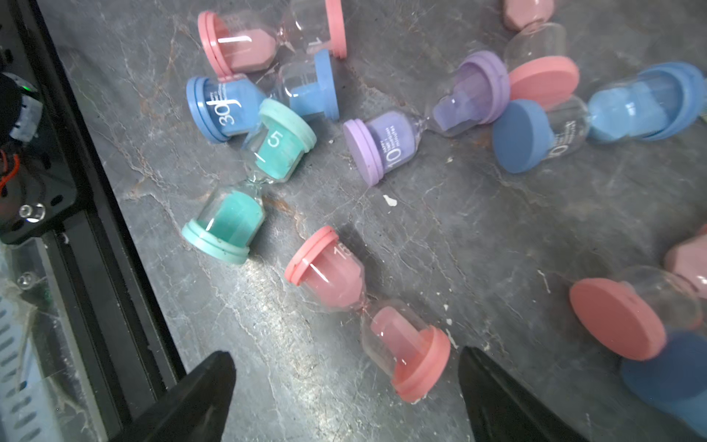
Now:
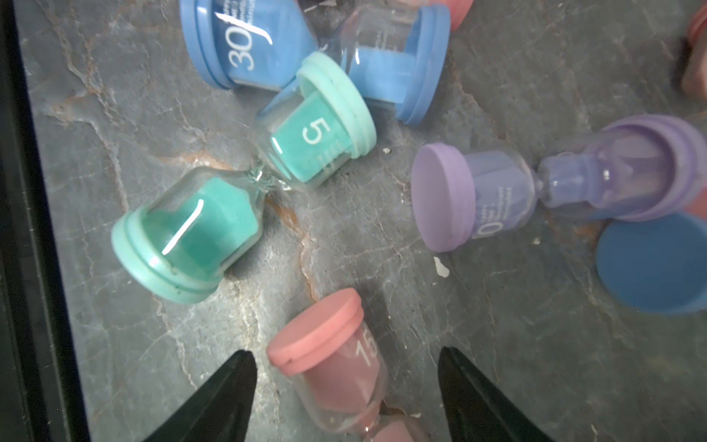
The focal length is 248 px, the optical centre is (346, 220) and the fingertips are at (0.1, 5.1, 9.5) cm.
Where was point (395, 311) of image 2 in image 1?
[368, 240]
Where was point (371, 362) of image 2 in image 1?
[346, 257]
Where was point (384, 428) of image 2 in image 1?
[380, 310]
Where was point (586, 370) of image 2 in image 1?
[518, 233]
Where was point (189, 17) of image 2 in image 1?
[194, 108]
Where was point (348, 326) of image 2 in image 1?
[325, 238]
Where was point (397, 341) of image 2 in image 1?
[376, 259]
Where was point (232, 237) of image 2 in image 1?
[246, 222]
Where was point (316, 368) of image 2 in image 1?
[312, 269]
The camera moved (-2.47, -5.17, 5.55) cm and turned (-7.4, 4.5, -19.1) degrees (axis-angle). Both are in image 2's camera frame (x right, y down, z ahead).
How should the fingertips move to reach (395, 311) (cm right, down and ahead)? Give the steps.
Match in image 1: (368, 240)
Lens distortion: small
With the camera's turn undone = (368, 240) rotated by (7.4, -4.5, 19.1) degrees = (346, 211)
Parallax in y = 211 - 311 = -100 px
Pixels from centre = 211 - 220 = -9 px
Depth = (focal length · move down - pixels from centre · move ahead) / parallax = (248 · (-5.17) - (-9) · 5.55) / (-100) = (-1282.16 - (-49.95)) / (-100) = -1232.21 / (-100) = 12.3 cm
Right of the camera ≈ 2.4 cm
Down from the camera ≈ 4.2 cm
From the fingertips = (right, down, depth) - fingertips = (2.4, 4.2, 12.3) - (0.1, 5.1, 9.5) = (2.3, -0.9, 2.8) cm
Would closing now pinch that exact spot? no
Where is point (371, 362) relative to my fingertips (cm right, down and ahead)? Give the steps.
Match in image 1: (346, 257)
Lens distortion: small
With the camera's turn undone = (346, 257) rotated by (7.4, -4.5, 19.1) degrees = (320, 220)
Parallax in y = 220 - 362 = -142 px
Pixels from centre = 220 - 220 = 0 px
Depth = (focal length · move down - pixels from centre · move ahead) / parallax = (248 · (-5.17) - 0 · 5.55) / (-142) = (-1282.16 - 0) / (-142) = -1282.16 / (-142) = 9.0 cm
Right of the camera ≈ 0.9 cm
Down from the camera ≈ 4.8 cm
From the fingertips = (right, down, depth) - fingertips = (0.9, 4.8, 9.0) - (0.1, 5.1, 9.5) = (0.8, -0.3, -0.5) cm
Would closing now pinch that exact spot? yes
